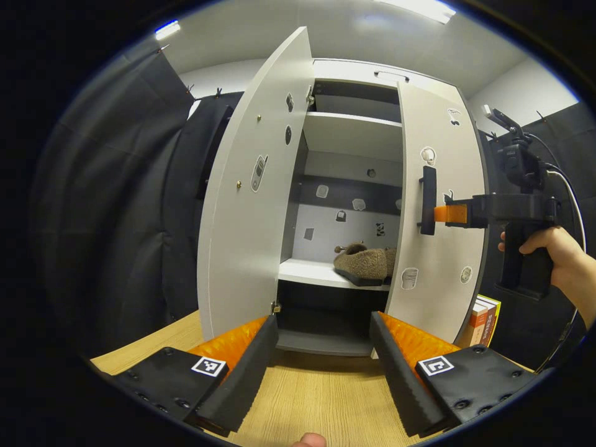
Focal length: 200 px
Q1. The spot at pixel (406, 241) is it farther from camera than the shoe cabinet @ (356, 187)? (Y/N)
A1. N.

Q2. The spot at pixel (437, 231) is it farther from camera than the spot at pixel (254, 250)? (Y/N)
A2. Y.

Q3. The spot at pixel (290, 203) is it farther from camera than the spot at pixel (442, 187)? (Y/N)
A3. Y.

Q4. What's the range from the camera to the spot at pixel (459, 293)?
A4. Roughly 0.328m.

